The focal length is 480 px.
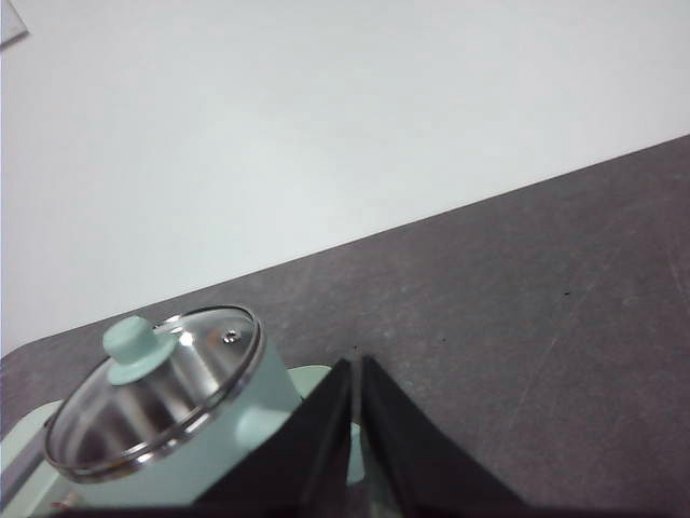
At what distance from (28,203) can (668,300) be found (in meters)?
0.97

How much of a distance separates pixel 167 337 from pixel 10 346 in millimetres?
934

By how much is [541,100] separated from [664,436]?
493 millimetres

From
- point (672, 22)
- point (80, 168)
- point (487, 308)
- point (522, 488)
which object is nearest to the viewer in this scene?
point (522, 488)

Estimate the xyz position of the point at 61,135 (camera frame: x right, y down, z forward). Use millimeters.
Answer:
(-477, -200, 800)

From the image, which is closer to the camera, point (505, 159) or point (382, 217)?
point (505, 159)

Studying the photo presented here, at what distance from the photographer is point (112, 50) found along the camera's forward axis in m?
0.72

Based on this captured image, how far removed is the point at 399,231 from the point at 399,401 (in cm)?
68.6

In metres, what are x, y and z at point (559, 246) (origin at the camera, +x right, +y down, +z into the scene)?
(0.236, -0.013, 0.561)

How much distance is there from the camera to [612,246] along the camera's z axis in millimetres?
521

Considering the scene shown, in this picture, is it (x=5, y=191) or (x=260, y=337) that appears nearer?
(x=260, y=337)

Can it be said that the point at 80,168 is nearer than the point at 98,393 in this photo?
No

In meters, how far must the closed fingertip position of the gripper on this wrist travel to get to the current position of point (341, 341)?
0.45

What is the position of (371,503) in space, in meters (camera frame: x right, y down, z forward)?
(0.013, 0.183, 0.363)

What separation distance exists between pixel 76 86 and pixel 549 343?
766 millimetres

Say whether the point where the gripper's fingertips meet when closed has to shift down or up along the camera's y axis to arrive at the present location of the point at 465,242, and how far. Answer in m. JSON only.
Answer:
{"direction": "up", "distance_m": 0.050}

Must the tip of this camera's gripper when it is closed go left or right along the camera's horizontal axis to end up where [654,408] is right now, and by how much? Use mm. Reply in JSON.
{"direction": "right", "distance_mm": 209}

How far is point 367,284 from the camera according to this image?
66.3cm

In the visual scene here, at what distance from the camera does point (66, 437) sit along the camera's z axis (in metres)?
0.32

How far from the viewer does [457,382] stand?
1.431ft

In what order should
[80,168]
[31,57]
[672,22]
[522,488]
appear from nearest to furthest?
[522,488]
[672,22]
[31,57]
[80,168]

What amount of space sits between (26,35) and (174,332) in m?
0.64

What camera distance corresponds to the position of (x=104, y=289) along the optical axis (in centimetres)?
94.1

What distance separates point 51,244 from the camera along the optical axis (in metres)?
0.91

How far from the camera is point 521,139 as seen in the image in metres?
0.70

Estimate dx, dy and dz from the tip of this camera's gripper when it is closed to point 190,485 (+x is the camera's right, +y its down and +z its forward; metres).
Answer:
(-0.098, 0.106, 0.169)

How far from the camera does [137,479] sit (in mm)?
282
